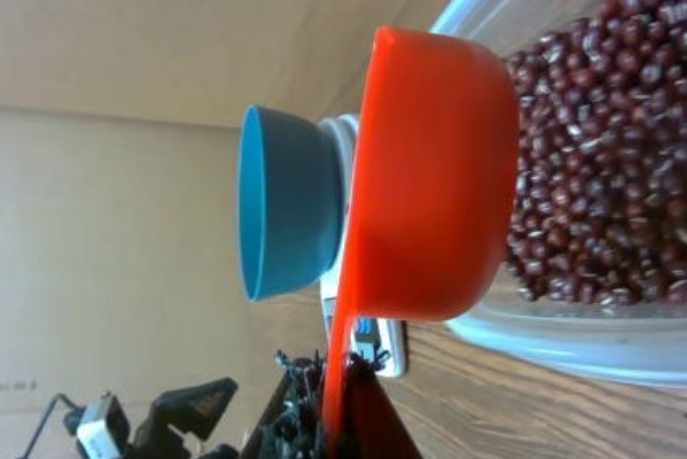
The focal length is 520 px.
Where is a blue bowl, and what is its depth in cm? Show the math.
Position in the image: (292, 198)
Opposite edges: (291, 115), (291, 290)
Span in the image = 290 - 115 = 175 px
Physical span ≈ 13.9 cm
Distance from the camera = focal length * physical span / span in the image = 520 * 13.9 / 175 = 41.3 cm
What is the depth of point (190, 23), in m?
0.724
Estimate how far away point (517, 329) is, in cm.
15.2
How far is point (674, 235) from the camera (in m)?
0.140
